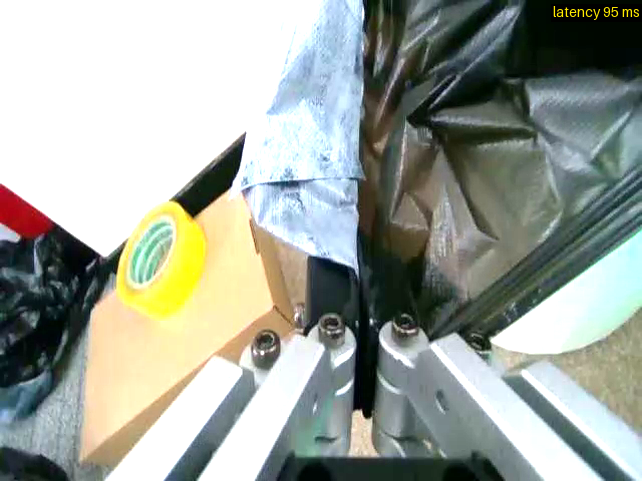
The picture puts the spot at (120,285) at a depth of 0.432 m.
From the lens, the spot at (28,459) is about 0.407 m away.
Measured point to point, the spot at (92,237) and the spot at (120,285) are 0.166 m apart.
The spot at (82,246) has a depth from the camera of 0.585 m.
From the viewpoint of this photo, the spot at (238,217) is 0.451 m away.
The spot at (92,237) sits 0.541 m from the camera.
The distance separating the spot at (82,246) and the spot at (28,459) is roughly 0.276 m.
